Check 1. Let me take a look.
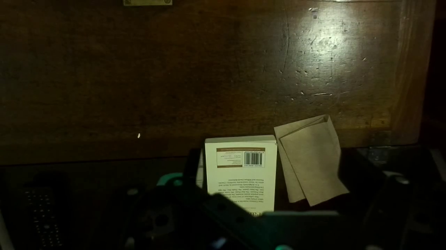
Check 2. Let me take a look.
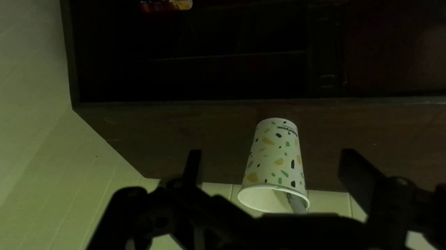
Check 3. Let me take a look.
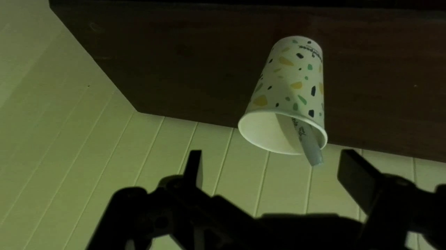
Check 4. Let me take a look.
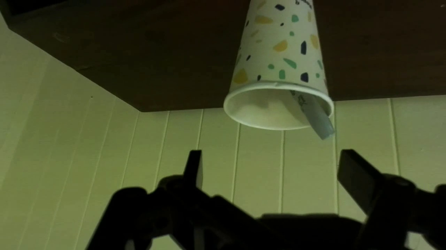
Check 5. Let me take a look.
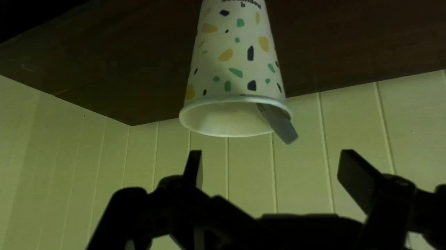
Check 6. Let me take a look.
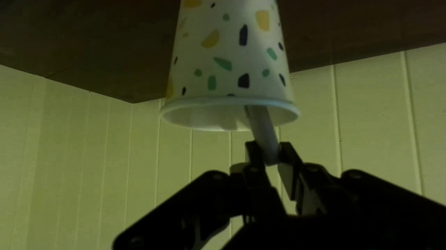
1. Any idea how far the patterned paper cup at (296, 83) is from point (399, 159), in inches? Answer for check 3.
13.3 inches.
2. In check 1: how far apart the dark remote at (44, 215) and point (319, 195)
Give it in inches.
20.8 inches.
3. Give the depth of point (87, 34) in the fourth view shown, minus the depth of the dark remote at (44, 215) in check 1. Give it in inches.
-5.9 inches.
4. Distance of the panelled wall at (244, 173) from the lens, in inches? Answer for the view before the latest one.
17.5 inches.
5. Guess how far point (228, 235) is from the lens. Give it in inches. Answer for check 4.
3.1 inches.
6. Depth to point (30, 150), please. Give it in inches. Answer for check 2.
31.8 inches.
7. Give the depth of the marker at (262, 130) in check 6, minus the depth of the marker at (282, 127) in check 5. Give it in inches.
-1.6 inches.
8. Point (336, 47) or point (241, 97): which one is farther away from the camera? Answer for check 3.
Point (241, 97).
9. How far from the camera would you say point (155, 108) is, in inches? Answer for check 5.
18.6 inches.
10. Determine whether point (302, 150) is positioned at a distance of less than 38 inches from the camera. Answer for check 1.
Yes.
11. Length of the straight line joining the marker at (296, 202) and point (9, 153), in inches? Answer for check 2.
33.4 inches.
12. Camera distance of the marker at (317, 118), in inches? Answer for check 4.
8.3 inches.
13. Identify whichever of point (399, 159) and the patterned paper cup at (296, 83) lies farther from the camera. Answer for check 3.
Point (399, 159).
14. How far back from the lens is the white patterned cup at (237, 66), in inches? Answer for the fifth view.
7.1 inches.
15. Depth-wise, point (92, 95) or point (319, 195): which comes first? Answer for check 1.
Point (92, 95).
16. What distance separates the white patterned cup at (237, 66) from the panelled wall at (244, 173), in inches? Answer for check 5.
11.6 inches.
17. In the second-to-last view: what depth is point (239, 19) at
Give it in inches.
7.8 inches.
